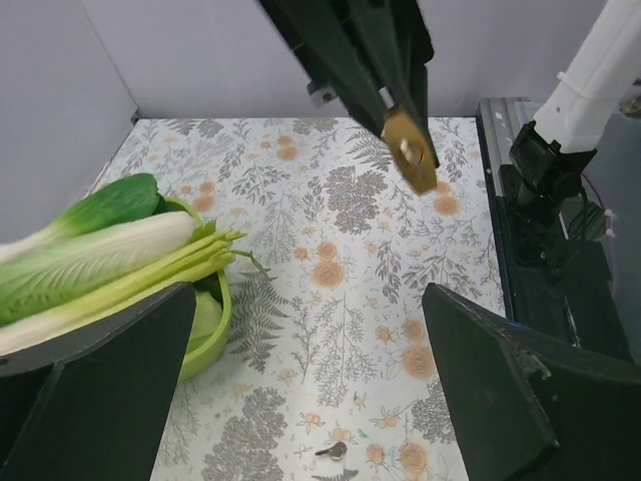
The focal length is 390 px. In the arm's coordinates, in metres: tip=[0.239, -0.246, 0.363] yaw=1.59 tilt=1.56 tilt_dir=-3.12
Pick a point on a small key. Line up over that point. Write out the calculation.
Small key: at (337, 451)
Going straight down, the gripper lands at: (348, 463)
Gap right in the image ≈ -0.012 m
Gap up in the image ≈ 0.012 m
Image right, in the arm's axes = (cos(yaw), sin(yaw)) = (cos(1.59), sin(1.59)) = (-0.019, 1.000)
Image up, in the arm's axes = (-sin(yaw), cos(yaw)) = (-1.000, -0.019)
Move = gap right · image right + gap up · image up = -0.012 · (-0.019, 1.000) + 0.012 · (-1.000, -0.019) = (-0.012, -0.012) m
Goal = tip + move = (0.239, -0.246) + (-0.012, -0.012) = (0.227, -0.258) m
Length of the move = √((-0.012)² + (-0.012)²) = 0.017 m
Lined up before moving (within 0.02 m)? 0.017 < 0.02, so yes
